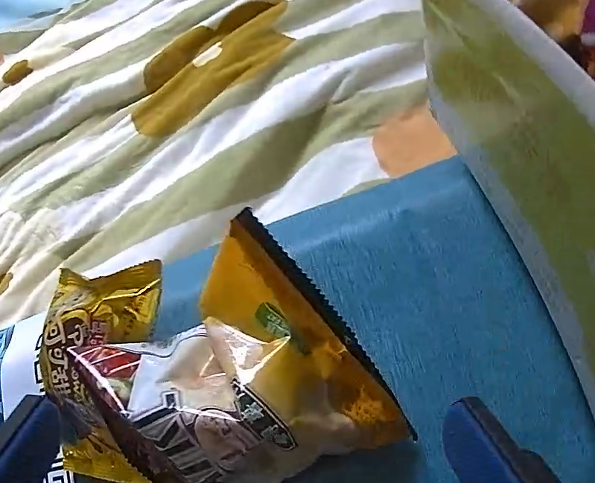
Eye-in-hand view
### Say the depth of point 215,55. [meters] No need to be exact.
Estimated at 0.62 m.

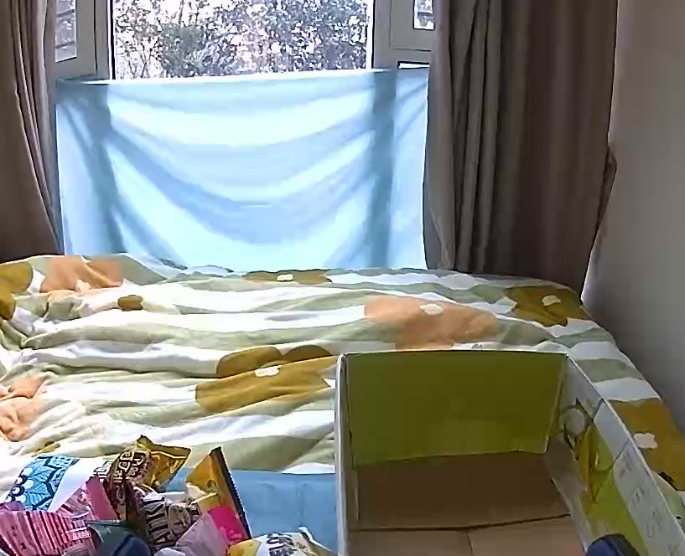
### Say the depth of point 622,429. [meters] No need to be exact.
Estimated at 0.38 m.

